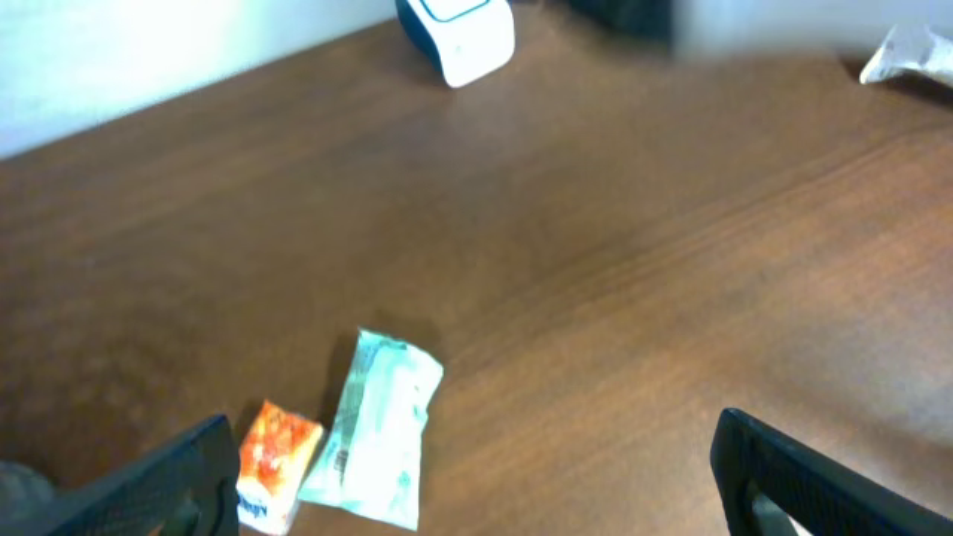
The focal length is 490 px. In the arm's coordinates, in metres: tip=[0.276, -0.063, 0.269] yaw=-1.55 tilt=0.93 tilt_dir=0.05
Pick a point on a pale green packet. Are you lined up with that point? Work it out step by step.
Pale green packet: pixel (362, 481)
Spot straight below the gripper: (490, 495)
Error right in the image ≈ -0.085 m
Error up in the image ≈ 0.007 m
Image right, in the arm's axes = (cos(yaw), sin(yaw)) = (cos(-1.55), sin(-1.55)) = (0.021, -1.000)
Image up, in the arm's axes = (-sin(yaw), cos(yaw)) = (1.000, 0.021)
Move = error right × image right + error up × image up = -0.085 × (0.021, -1.000) + 0.007 × (1.000, 0.021) = (0.005, 0.085) m
Goal = tip + move = (0.276, -0.063) + (0.005, 0.085) = (0.281, 0.022) m
Length of the move = √(0.005² + 0.085²) = 0.085 m
Lined up (within 0.02 m)? 0.085 ≥ 0.02, so no
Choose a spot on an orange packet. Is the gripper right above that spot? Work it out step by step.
Orange packet: pixel (279, 444)
Spot straight below the gripper: (490, 495)
Error right in the image ≈ -0.145 m
Error up in the image ≈ 0.030 m
Image right, in the arm's axes = (cos(yaw), sin(yaw)) = (cos(-1.55), sin(-1.55)) = (0.021, -1.000)
Image up, in the arm's axes = (-sin(yaw), cos(yaw)) = (1.000, 0.021)
Move = error right × image right + error up × image up = -0.145 × (0.021, -1.000) + 0.030 × (1.000, 0.021) = (0.027, 0.146) m
Goal = tip + move = (0.276, -0.063) + (0.027, 0.146) = (0.303, 0.083) m
Length of the move = √(0.027² + 0.146²) = 0.148 m
Lined up (within 0.02 m)? 0.148 ≥ 0.02, so no
